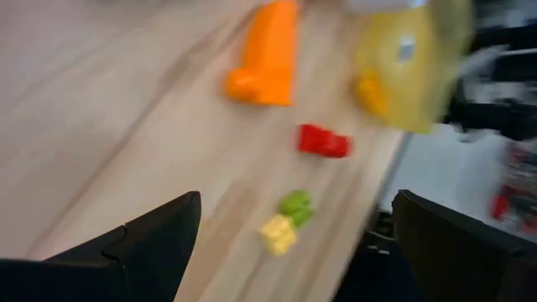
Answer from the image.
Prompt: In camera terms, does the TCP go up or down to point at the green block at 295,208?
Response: down

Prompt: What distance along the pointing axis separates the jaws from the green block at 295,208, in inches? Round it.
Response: about 7 in

